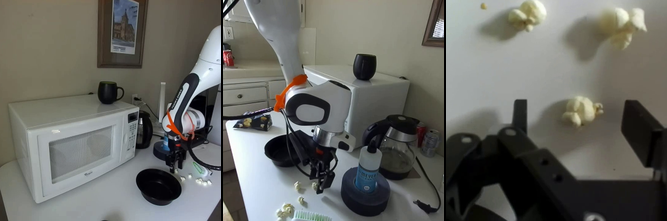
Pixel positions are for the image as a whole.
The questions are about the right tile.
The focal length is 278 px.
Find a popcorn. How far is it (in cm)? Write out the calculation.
Location: (582, 111)
Edges: (576, 127), (588, 98)
Span in pixels = √((588 - 576)² + (127 - 98)²) = 31 px
Real span ≈ 1.9 cm
Distance = focal length · real span / span in pixels = 278 · 1.9 / 31 = 17.0 cm
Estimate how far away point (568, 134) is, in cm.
17.9
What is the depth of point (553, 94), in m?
0.174
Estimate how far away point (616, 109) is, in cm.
17.5
